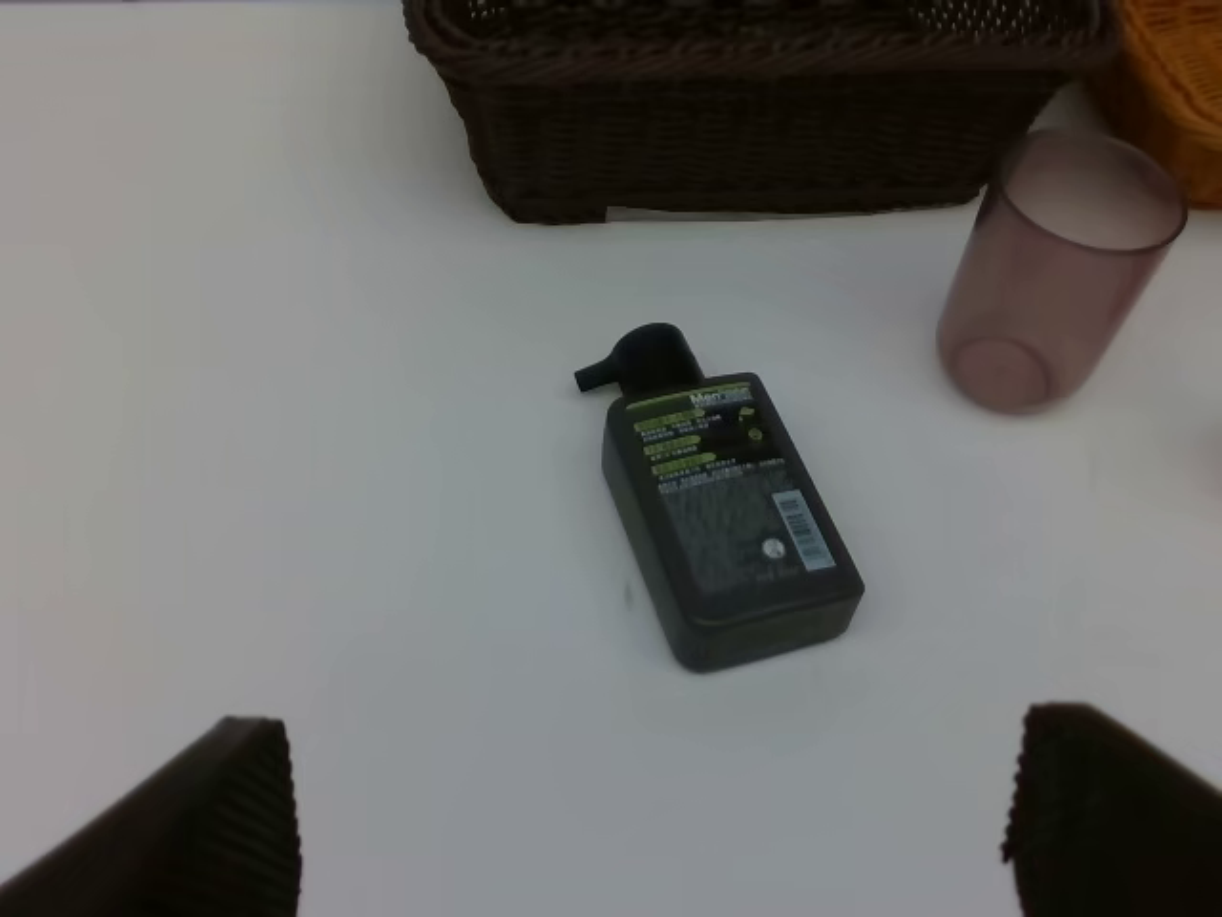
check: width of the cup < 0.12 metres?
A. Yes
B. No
A
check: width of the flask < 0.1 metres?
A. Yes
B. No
A
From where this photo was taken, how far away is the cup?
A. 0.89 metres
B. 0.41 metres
B
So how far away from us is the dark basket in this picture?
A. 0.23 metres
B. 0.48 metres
B
